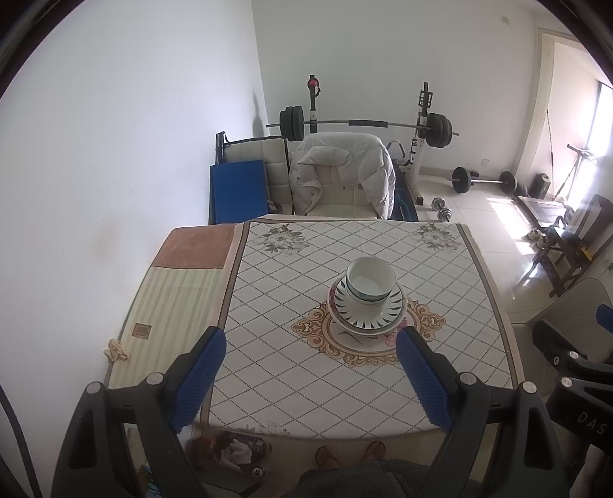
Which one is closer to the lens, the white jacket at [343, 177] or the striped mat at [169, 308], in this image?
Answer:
The striped mat.
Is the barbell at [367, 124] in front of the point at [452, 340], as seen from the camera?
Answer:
No.
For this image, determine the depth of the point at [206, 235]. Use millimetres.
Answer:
About 866 mm.
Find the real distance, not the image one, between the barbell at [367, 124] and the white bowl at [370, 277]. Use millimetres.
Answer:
About 1733 mm.
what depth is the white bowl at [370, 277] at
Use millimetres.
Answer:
About 573 mm.
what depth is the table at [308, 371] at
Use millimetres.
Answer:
About 512 mm.
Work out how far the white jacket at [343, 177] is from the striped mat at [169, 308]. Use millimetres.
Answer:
About 1069 mm.
